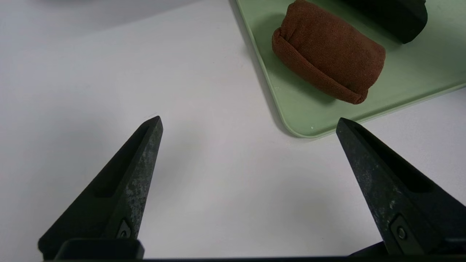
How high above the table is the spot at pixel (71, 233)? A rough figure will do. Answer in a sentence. Its height is 217 mm.
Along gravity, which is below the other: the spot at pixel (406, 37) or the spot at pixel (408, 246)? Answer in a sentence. It's the spot at pixel (406, 37).
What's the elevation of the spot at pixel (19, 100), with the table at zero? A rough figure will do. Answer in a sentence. It's 0 mm up.
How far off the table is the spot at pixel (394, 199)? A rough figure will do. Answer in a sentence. Its height is 203 mm.
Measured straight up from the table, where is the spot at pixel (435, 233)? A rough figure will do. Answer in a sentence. It's 218 mm up.
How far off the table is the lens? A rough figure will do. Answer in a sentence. It's 284 mm up.
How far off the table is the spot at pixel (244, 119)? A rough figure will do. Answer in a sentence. It's 0 mm up.
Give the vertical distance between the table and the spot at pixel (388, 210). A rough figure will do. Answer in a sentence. It's 198 mm up.
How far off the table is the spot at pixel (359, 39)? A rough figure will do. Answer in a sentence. It's 60 mm up.
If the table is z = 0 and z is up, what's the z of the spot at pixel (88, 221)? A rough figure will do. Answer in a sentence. Its height is 215 mm.
